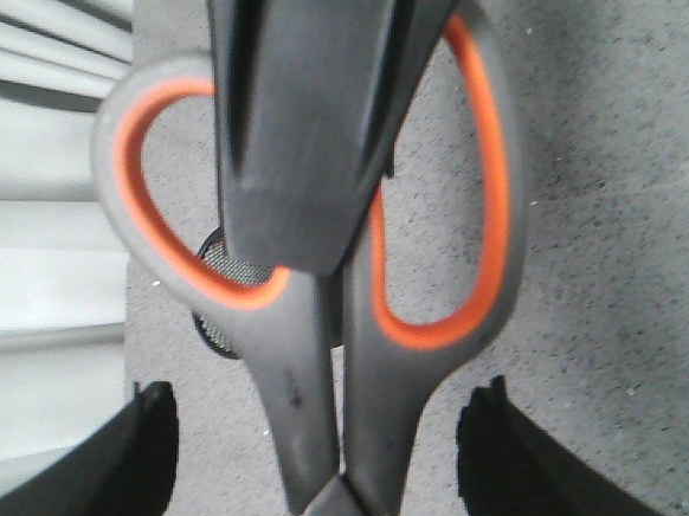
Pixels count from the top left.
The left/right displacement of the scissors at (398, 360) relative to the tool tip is 1.3 cm to the right.
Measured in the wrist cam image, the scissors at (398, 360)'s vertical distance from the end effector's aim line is 2.1 cm up.
